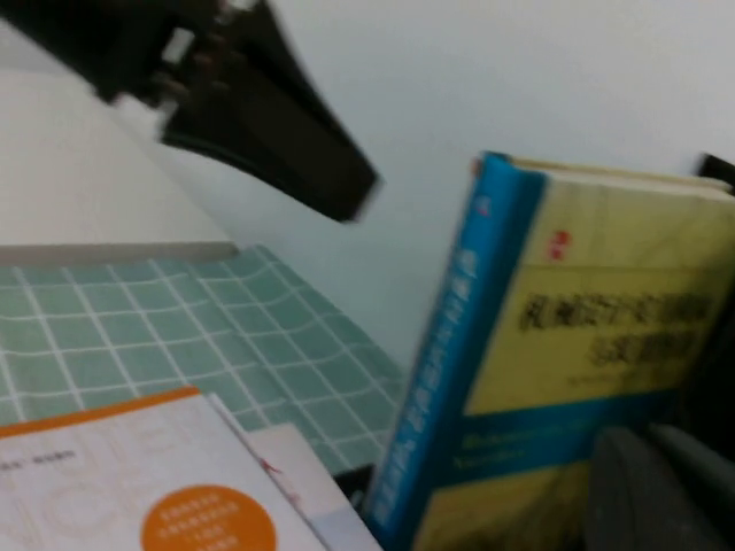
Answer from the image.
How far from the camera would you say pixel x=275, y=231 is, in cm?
74.5 centimeters.
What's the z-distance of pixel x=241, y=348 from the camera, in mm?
580 millimeters.
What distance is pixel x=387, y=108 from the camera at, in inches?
24.0 inches.
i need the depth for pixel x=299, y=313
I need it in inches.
25.6 inches.
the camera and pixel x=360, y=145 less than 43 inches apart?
Yes.
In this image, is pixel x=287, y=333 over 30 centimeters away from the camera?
Yes.
